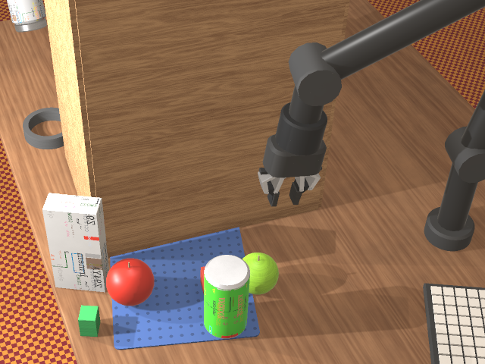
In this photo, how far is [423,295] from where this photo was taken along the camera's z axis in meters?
1.369

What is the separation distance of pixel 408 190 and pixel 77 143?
60.2 centimetres

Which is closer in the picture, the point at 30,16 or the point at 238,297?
the point at 238,297

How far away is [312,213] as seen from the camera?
1.500 meters

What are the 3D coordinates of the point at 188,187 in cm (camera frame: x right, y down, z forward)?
(-8.6, 0.9, 136.2)

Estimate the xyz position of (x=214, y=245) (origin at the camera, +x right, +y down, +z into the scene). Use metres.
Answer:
(-0.046, 0.106, 1.433)

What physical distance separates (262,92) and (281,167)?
0.118m

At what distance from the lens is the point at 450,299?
4.420ft

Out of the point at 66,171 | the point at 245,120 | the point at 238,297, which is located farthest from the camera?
the point at 66,171

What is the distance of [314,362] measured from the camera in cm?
127.1

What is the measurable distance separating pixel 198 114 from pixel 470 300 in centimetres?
51.5

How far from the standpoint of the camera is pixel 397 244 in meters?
1.453

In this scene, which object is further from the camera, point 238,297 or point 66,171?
point 66,171

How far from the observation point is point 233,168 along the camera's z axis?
136.9 cm

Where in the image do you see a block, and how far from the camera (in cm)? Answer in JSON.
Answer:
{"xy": [89, 321], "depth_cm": 126.4}

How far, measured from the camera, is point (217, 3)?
3.780 feet

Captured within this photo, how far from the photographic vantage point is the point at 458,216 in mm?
1408

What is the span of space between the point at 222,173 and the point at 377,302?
31.9 centimetres
